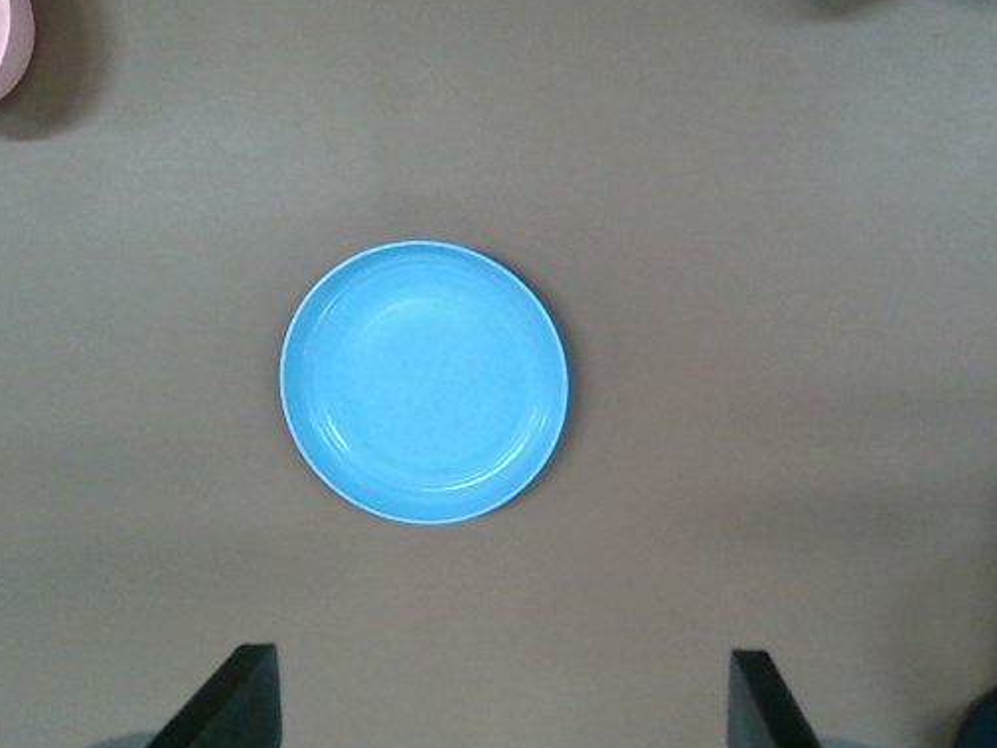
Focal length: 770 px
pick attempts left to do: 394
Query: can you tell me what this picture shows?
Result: a round blue plate sits on a plain greyish-brown surface, with the dark gripper fingers at the bottom and a bit of something pink in the top left corner.
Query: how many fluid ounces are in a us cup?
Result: 8 fluid ounces
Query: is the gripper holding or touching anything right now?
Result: no, the gripper is open and isn't holding anything.
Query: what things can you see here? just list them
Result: blue plate, gripper fingers, part of a pink object, part of a dark rounded object
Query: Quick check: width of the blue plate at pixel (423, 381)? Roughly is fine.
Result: 203 mm
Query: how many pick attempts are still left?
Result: 394 pick attempts
